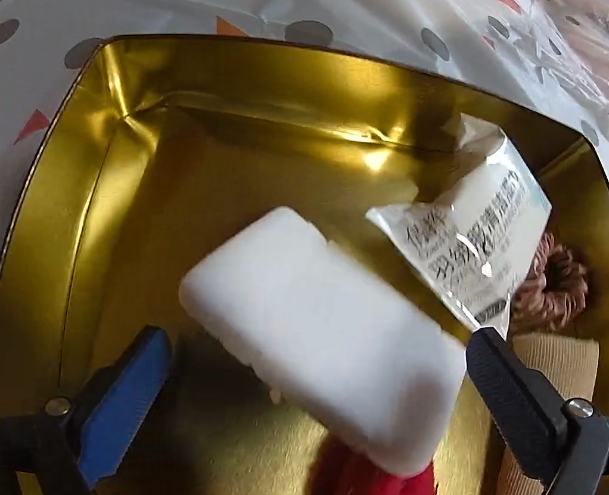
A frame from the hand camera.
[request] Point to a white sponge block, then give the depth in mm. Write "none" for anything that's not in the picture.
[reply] (x=320, y=330), 116 mm
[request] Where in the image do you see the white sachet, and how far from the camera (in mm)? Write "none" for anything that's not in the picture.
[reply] (x=470, y=235), 135 mm
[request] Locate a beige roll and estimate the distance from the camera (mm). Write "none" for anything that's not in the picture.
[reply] (x=552, y=360), 138 mm
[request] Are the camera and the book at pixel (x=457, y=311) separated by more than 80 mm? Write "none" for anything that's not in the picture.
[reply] none
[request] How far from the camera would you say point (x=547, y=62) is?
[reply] ~294 mm.
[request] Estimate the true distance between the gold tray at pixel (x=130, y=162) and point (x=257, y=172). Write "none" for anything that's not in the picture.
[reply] ~64 mm.
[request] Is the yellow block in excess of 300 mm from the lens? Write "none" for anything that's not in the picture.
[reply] none
